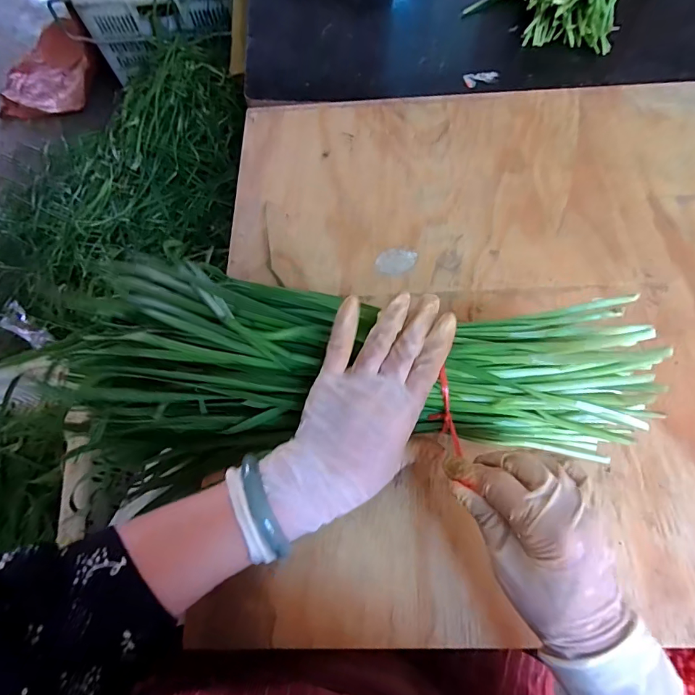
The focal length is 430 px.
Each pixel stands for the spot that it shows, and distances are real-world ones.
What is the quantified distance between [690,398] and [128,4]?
1.375 m

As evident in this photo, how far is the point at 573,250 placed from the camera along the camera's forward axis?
0.457 meters

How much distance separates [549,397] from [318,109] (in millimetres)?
495

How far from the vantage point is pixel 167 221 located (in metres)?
0.984

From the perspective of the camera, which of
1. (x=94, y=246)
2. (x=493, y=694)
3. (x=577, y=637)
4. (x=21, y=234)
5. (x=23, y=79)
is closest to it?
(x=577, y=637)

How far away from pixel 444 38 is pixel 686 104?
0.345 metres

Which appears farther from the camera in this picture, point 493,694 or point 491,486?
point 493,694

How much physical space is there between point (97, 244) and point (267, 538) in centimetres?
100.0

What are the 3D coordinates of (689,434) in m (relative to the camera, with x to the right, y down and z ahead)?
(0.299, 0.076, 0.375)

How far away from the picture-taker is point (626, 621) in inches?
8.95

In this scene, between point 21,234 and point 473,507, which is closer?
point 473,507

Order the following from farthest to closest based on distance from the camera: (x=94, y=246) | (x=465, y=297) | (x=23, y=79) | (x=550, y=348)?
(x=23, y=79)
(x=94, y=246)
(x=465, y=297)
(x=550, y=348)

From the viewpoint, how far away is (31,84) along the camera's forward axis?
4.902 ft

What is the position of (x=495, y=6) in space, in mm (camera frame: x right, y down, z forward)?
(231, -534, 672)

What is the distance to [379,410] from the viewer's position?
0.913ft

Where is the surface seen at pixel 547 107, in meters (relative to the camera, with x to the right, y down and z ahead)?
(0.255, -0.305, 0.546)

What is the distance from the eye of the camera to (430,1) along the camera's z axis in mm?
704

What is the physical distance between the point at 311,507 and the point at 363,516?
0.111 meters

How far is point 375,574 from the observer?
34.3cm

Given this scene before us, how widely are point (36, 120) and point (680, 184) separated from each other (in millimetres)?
1778

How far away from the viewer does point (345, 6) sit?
69.6 cm

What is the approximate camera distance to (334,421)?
278 mm

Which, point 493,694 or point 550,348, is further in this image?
point 493,694
